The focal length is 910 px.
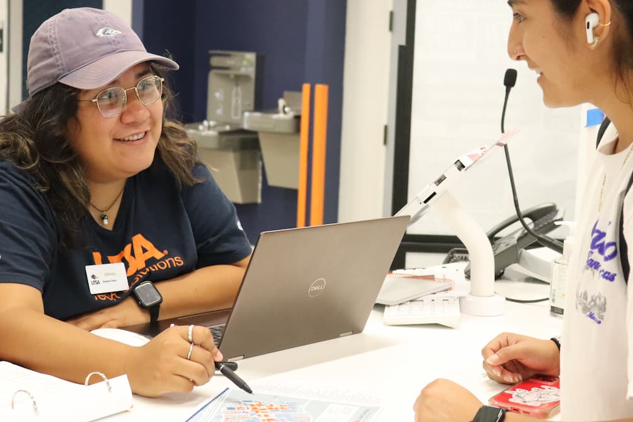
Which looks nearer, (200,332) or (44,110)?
(200,332)

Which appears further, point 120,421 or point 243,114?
point 243,114

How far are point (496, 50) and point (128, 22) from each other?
3071 millimetres

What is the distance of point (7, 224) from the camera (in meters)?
1.74

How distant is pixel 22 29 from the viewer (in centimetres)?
701

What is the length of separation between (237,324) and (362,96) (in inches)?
141

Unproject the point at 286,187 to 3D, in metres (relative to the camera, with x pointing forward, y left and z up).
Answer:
(5.61, 0.19, 0.14)

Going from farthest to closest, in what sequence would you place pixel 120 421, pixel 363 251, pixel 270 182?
pixel 270 182
pixel 363 251
pixel 120 421

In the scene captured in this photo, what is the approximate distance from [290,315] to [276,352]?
0.31ft

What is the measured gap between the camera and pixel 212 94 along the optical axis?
597 cm

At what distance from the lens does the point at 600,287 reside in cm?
117

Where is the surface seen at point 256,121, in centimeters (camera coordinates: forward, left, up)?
(532, 35, 53)

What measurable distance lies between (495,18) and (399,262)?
1.12 m

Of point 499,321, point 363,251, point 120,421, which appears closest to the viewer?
point 120,421

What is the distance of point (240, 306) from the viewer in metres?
1.63

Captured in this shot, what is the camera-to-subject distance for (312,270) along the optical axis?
1.69 metres

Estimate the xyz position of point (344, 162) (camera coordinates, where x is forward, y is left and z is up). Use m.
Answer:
(5.23, -0.16, 0.28)

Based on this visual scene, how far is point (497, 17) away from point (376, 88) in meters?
1.32

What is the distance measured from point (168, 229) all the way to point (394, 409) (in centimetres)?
83

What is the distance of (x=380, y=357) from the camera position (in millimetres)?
1793

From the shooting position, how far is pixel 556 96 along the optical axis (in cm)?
130

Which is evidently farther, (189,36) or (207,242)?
(189,36)

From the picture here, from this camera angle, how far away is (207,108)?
6.09 meters
